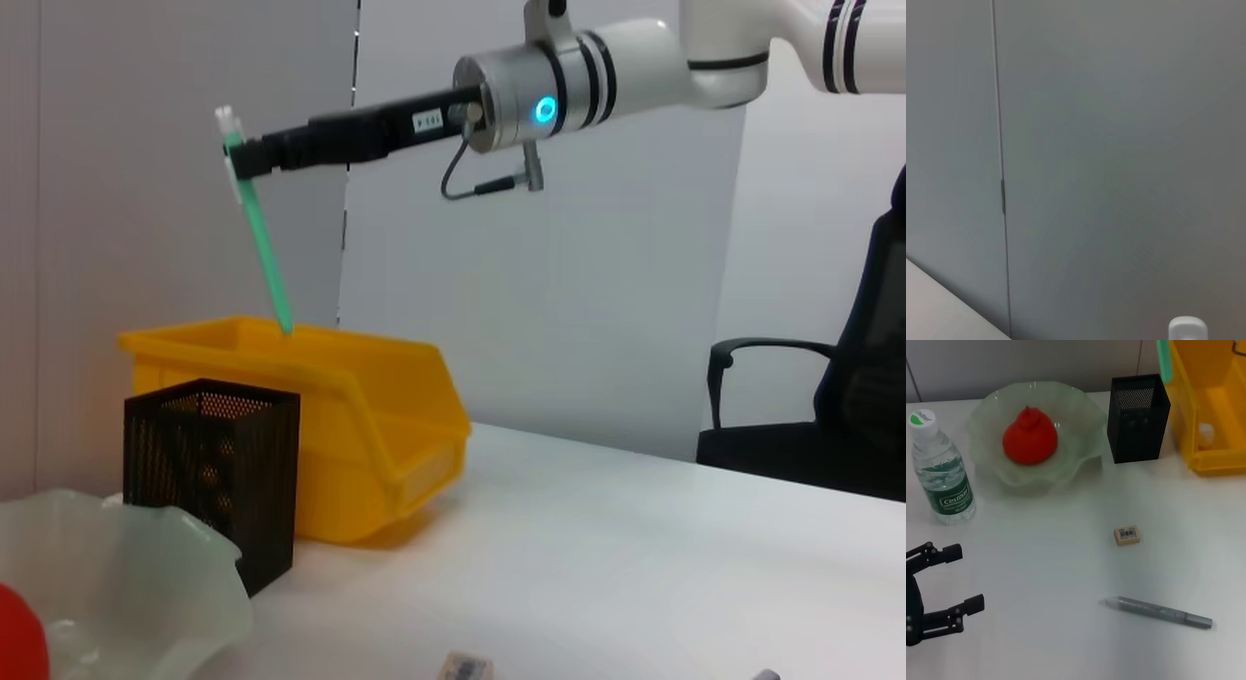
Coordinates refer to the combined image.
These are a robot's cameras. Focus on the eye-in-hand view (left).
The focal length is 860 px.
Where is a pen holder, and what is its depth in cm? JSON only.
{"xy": [213, 454], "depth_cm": 45.8}
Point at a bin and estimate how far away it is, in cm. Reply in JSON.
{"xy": [367, 411], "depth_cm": 53.3}
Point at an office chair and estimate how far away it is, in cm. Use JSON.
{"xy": [837, 398], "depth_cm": 218.2}
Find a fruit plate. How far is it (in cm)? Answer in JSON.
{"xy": [126, 566], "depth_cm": 44.5}
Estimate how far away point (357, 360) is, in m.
0.670
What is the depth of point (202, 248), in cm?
73.4
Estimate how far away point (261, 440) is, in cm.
47.5
